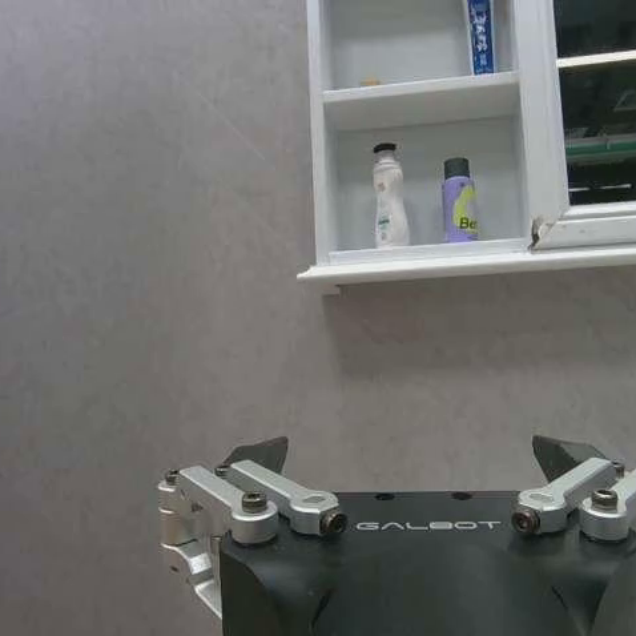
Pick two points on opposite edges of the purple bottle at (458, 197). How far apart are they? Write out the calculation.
Real size ≈ 10.9 cm
Opposite edges: (456, 159), (462, 241)
Size in the image = sqrt((462 - 456)^2 + (241 - 159)^2) = 82 px
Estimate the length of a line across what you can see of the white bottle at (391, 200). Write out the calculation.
Real size ≈ 13.5 cm
Opposite edges: (390, 142), (392, 245)
Size in the image = sqrt((392 - 390)^2 + (245 - 142)^2) = 103 px
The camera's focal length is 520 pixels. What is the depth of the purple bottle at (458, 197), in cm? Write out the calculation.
Distance = focal length * real size / size in the image = 520 * 10.9 / 82 = 69.1 cm
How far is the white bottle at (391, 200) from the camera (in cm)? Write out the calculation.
Distance = focal length * real size / size in the image = 520 * 13.5 / 103 = 68.2 cm
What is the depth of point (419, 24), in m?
0.754
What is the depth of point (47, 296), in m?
0.816
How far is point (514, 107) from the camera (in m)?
0.706
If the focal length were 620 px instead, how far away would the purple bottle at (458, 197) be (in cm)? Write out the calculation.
Distance = focal length * real size / size in the image = 620 * 10.9 / 82 = 82.4 cm
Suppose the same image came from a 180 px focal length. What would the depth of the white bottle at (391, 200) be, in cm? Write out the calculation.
Distance = focal length * real size / size in the image = 180 * 13.5 / 103 = 23.6 cm
